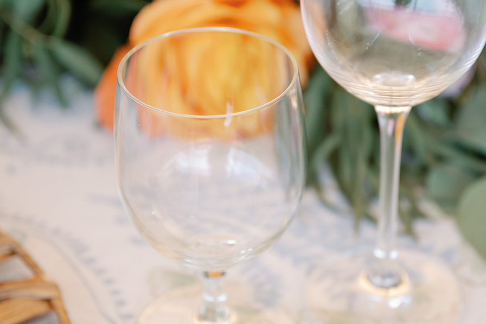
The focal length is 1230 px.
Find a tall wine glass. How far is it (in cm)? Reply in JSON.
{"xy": [396, 33], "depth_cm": 49.4}
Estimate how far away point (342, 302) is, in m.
0.567
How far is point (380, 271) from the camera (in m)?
0.583
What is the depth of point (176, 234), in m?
0.519
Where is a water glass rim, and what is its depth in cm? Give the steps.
Pixel: (208, 116)
Opposite edges: (116, 76), (299, 72)
Apparent size = sqrt((299 - 116)^2 + (76 - 72)^2) = 183 px
True size ≈ 7.3 cm
Distance from the camera = focal length * true size / apparent size = 1230 * 7.3 / 183 = 49.1 cm
